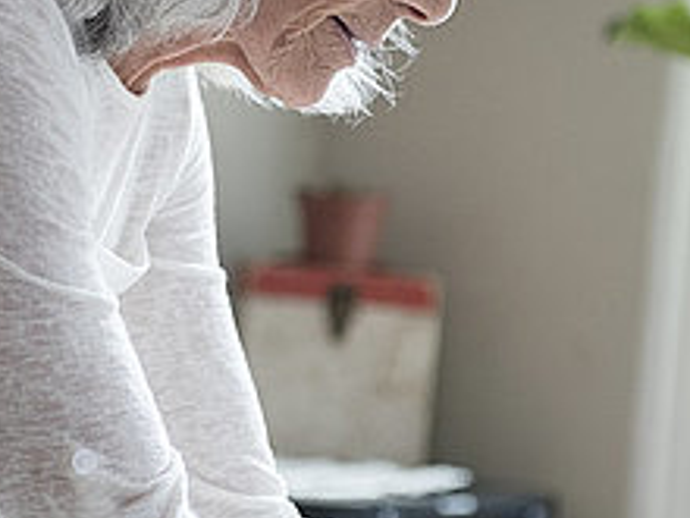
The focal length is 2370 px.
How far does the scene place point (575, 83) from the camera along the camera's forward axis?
3041 mm

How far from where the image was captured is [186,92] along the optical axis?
4.68ft

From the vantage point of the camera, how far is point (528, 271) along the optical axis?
3079 mm

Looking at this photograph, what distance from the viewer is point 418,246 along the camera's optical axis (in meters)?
3.20

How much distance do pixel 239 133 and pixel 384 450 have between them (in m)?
0.47

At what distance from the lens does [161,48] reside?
130cm

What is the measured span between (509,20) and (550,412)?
516 millimetres

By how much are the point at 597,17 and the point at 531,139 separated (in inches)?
7.2

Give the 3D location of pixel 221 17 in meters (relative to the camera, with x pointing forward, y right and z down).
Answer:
(1.27, -0.07, -0.13)

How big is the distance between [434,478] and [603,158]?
1.54ft

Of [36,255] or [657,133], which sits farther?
[657,133]

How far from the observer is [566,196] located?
3040 millimetres

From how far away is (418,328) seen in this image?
9.78 feet

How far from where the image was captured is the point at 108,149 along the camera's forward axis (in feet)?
4.33

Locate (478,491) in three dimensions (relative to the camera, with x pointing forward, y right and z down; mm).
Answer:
(2957, 166, 288)

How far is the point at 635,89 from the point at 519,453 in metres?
0.50

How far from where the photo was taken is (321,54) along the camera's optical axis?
4.40 ft

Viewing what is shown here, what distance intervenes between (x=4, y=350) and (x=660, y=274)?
6.55 feet

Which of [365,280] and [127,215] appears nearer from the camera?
[127,215]

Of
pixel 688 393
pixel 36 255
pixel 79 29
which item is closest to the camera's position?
pixel 36 255

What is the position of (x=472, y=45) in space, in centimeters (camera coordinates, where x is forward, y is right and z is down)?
(314, 17, -28)

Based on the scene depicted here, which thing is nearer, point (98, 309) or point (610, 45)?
point (98, 309)

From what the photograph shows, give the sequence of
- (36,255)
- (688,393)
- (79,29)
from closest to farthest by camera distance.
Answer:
(36,255) < (79,29) < (688,393)
